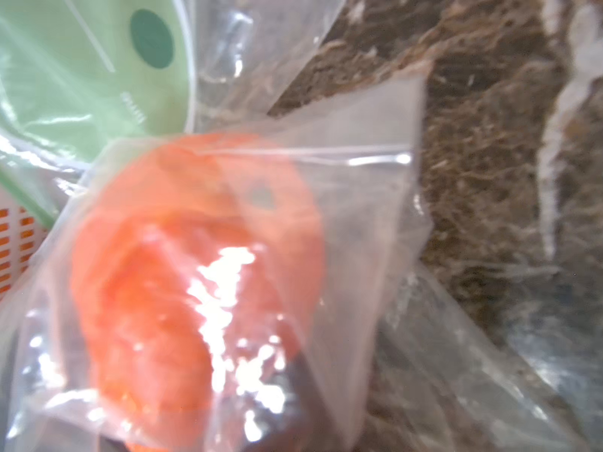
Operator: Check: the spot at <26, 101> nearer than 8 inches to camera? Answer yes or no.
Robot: yes
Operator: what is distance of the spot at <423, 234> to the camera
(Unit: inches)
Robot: 3.5 inches
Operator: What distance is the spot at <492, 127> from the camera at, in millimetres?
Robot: 76 millimetres
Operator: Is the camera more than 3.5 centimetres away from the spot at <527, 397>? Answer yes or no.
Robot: yes
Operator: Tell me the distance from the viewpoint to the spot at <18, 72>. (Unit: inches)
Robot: 3.6 inches
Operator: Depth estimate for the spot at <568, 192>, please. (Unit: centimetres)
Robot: 7.1 centimetres
